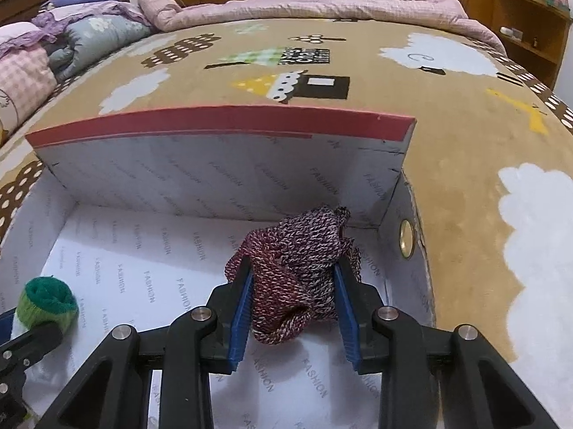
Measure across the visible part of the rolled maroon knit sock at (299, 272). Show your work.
Actual size ≈ 4.7 cm
Opposite edges: (278, 222), (319, 320)
Size in the image = √((319 - 278)² + (320 - 222)²) = 106 px
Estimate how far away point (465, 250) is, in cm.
15.6
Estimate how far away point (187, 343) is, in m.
0.061
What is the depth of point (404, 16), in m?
0.694
